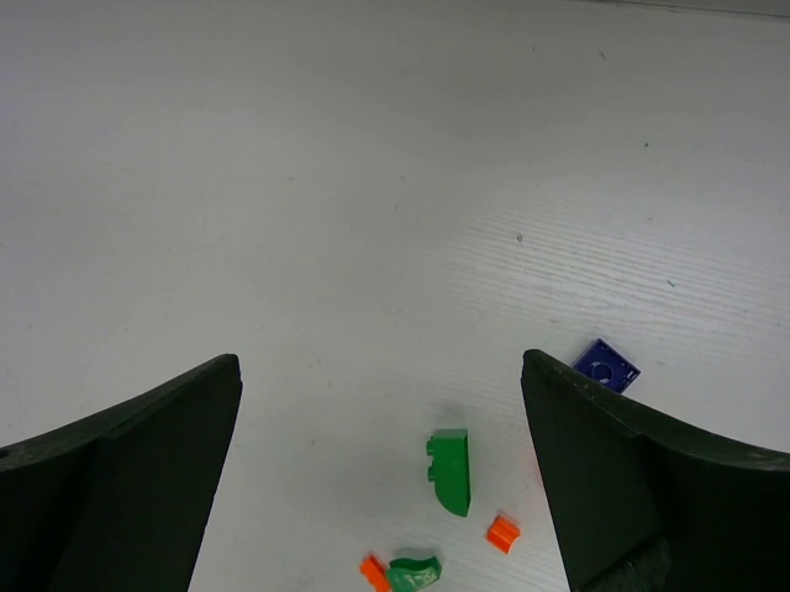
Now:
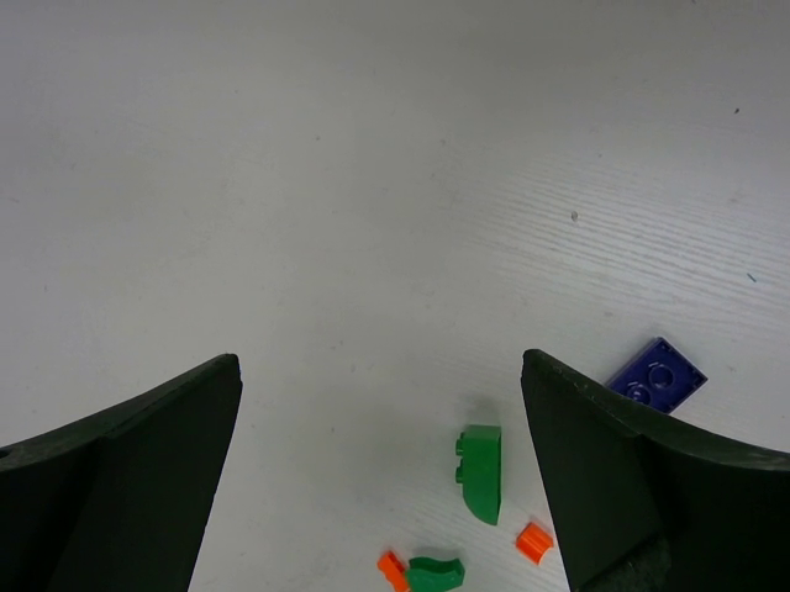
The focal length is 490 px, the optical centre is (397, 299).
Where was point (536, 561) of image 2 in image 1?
[505, 551]
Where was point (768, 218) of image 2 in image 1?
[679, 233]
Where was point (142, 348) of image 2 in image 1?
[128, 378]
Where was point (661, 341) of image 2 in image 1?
[599, 341]
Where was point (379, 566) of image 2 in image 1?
[361, 570]
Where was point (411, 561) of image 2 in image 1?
[391, 563]
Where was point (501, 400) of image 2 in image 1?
[466, 404]
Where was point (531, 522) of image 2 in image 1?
[499, 515]
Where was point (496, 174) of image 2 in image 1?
[450, 204]
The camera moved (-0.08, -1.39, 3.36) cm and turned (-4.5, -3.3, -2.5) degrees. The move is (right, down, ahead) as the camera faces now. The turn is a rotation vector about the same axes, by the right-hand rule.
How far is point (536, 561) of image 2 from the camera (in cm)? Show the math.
Same point in image 1: (505, 551)
Lens distortion: small
With the camera's turn undone = (505, 551) rotated by (4.5, 3.3, 2.5) degrees = (520, 512)
Parallax in y = 512 - 561 = -49 px
Pixels from centre = 512 - 299 = 213 px
Depth = (focal length * move down - pixels from centre * move ahead) / parallax = (490 * (-1.39) - 213 * 3.36) / (-49) = (-681.1 - 715.68) / (-49) = -1396.78 / (-49) = 28.5 cm
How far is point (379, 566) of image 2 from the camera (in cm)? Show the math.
Same point in image 1: (361, 570)
Lens distortion: small
With the camera's turn undone = (361, 570) rotated by (4.5, 3.3, 2.5) degrees = (380, 520)
Parallax in y = 520 - 566 = -46 px
Pixels from centre = 520 - 299 = 221 px
Depth = (focal length * move down - pixels from centre * move ahead) / parallax = (490 * (-1.39) - 221 * 3.36) / (-46) = (-681.1 - 742.56) / (-46) = -1423.66 / (-46) = 30.9 cm
